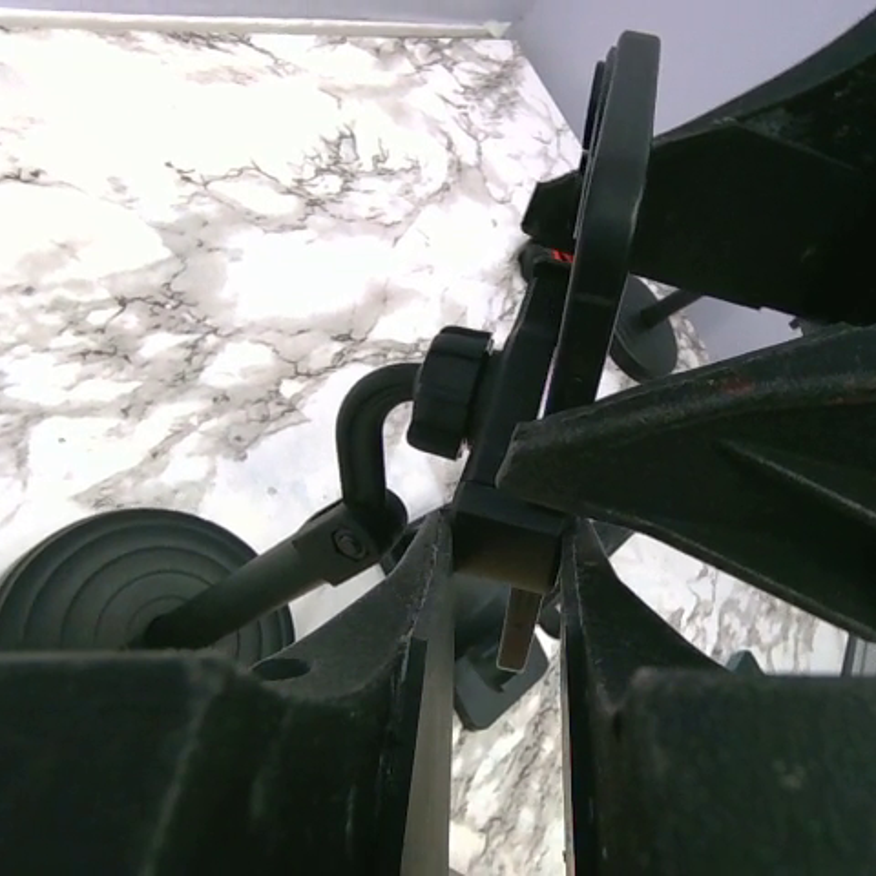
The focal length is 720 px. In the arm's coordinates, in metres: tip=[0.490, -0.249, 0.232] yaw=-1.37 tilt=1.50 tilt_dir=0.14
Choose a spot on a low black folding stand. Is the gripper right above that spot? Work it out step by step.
Low black folding stand: at (875, 469)
Going straight down, the gripper lands at: (514, 536)
Offset right in the image ≈ 0.016 m
Offset up in the image ≈ -0.008 m, after correcting for the viewing angle (in raw pixels, the point is above the landing spot)
Image right, in the arm's axes = (cos(yaw), sin(yaw)) = (cos(-1.37), sin(-1.37)) = (0.199, -0.980)
Image up, in the arm's axes = (-sin(yaw), cos(yaw)) = (0.980, 0.199)
Move = offset right × image right + offset up × image up = 0.016 × (0.199, -0.980) + (-0.008) × (0.980, 0.199) = (-0.005, -0.017) m
Goal = tip + move = (0.490, -0.249) + (-0.005, -0.017) = (0.485, -0.266) m
Distance to move = √((-0.005)² + (-0.017)²) = 0.018 m
Lined up (within 0.02 m)? 0.018 < 0.02, so yes
